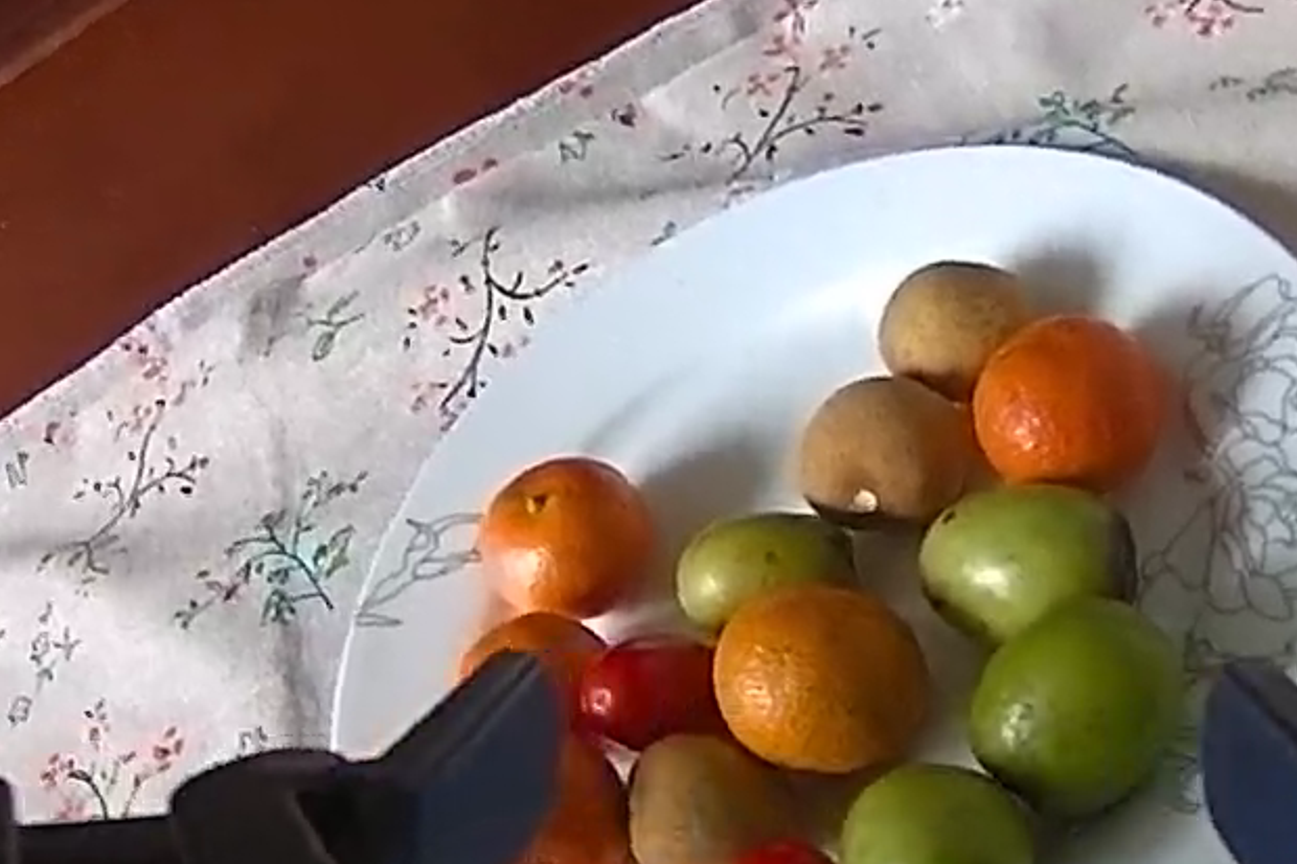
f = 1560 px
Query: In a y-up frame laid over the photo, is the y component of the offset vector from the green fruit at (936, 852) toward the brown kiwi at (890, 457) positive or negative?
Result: positive
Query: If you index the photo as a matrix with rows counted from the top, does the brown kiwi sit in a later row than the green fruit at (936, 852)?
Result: no
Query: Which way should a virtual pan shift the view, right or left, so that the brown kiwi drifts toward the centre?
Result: right
